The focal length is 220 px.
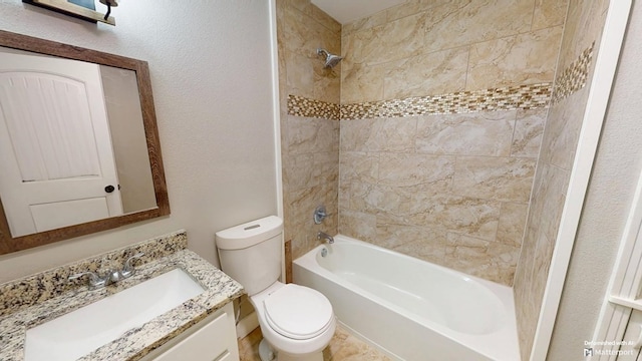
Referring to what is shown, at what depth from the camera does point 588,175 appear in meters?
0.71

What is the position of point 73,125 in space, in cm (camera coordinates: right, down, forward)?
(-94, -21, 85)

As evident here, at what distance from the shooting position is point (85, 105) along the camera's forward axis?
87 cm

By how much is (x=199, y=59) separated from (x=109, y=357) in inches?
48.6

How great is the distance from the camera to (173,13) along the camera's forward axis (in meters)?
1.04

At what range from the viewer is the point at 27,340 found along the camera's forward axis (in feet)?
2.29

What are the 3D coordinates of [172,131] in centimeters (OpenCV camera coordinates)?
(-73, -24, 110)

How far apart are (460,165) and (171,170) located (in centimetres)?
180

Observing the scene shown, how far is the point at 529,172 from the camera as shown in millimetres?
1383

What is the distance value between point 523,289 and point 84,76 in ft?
7.61

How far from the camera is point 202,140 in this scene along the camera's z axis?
121cm

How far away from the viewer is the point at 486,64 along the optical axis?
1.41 m

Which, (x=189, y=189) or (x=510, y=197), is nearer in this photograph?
(x=189, y=189)

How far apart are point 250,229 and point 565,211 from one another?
1448 millimetres

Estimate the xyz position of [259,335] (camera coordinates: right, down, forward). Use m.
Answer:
(-0.45, 1.12, 1.61)

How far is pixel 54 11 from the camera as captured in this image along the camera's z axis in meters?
0.78

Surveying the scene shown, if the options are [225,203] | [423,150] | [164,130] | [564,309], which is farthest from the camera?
[423,150]

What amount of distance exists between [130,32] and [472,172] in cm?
203

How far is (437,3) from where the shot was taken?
1.50 meters

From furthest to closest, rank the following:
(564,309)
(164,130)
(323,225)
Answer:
(323,225) > (164,130) > (564,309)

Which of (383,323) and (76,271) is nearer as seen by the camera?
(76,271)

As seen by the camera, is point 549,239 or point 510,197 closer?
point 549,239

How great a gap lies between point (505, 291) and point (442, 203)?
2.26 feet
